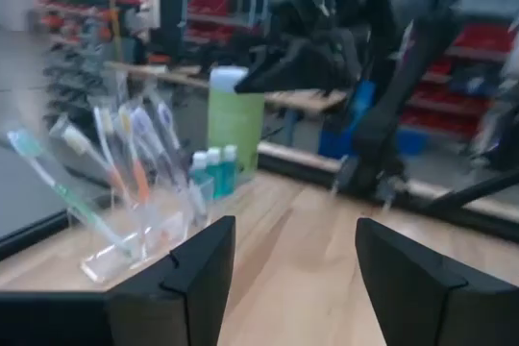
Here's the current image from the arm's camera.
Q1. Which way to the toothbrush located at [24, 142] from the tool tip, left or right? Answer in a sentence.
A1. Relative to my fingers, the toothbrush located at [24, 142] is on my left.

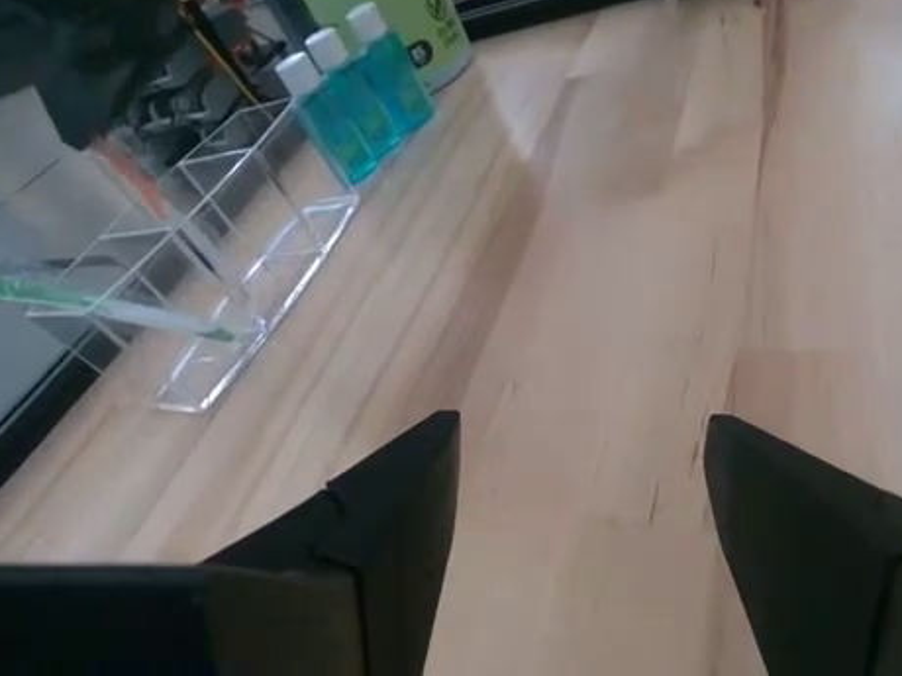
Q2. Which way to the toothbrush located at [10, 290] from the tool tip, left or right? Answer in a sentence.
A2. Relative to my fingers, the toothbrush located at [10, 290] is on my left.

